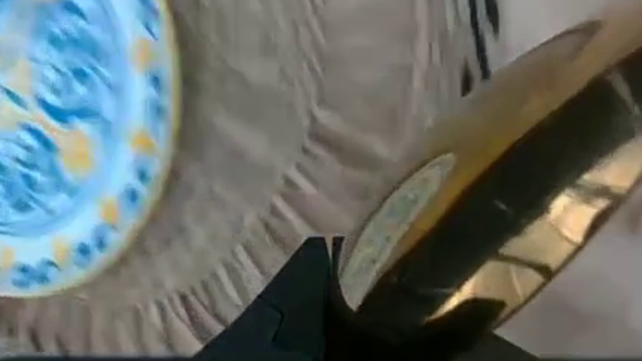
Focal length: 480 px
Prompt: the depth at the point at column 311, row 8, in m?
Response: 0.186 m

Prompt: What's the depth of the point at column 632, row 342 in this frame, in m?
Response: 0.188 m

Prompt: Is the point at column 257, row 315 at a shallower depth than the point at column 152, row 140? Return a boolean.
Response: True

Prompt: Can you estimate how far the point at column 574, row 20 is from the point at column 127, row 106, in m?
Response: 0.173 m

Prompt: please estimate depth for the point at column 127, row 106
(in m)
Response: 0.198 m

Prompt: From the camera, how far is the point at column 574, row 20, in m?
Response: 0.171 m

